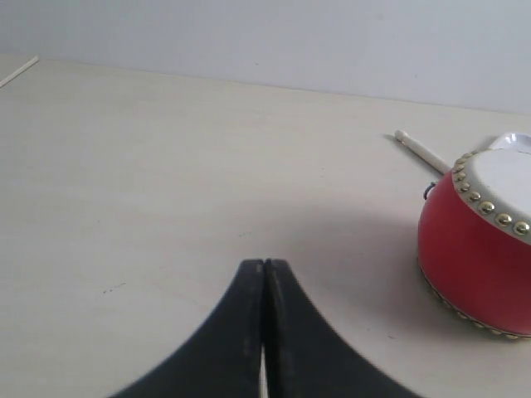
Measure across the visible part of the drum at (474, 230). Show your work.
True span ≈ 13.3 cm
Edge pixels: (474, 152), (474, 323)
Apparent span = 323 − 152 = 171 px
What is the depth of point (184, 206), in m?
0.404
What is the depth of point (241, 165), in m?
0.473
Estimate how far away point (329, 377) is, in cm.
6.4
